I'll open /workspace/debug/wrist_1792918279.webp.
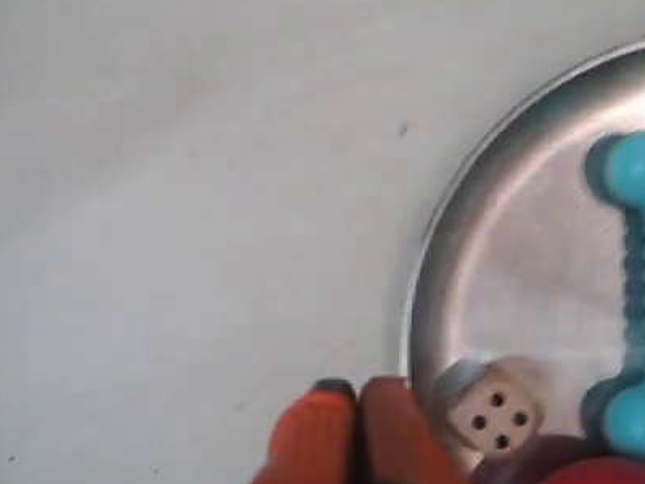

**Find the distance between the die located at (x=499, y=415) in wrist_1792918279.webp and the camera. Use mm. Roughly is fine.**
312 mm.

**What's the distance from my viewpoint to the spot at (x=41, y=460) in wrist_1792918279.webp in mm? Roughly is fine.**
357 mm.

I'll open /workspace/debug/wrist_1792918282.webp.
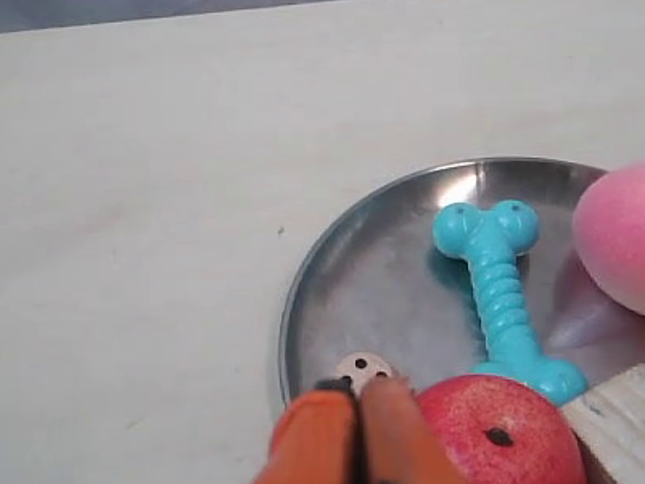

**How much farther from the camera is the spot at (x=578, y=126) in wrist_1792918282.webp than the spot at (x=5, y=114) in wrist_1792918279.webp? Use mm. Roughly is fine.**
155 mm.

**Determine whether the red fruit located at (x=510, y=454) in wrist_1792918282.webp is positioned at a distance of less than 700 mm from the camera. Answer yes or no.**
Yes.

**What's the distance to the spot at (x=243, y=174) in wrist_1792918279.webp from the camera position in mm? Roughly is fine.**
355 mm.

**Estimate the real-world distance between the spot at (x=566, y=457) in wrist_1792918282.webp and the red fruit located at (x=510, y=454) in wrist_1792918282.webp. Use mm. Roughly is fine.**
24 mm.

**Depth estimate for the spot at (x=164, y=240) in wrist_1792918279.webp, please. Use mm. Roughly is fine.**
357 mm.

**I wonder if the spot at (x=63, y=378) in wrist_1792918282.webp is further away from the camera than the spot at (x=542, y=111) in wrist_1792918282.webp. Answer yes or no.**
No.

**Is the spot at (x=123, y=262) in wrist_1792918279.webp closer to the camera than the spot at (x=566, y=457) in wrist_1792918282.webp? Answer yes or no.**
No.

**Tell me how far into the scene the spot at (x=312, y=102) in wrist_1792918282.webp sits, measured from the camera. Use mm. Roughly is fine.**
541 mm.

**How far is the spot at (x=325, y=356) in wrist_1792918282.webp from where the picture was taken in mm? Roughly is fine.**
399 mm.

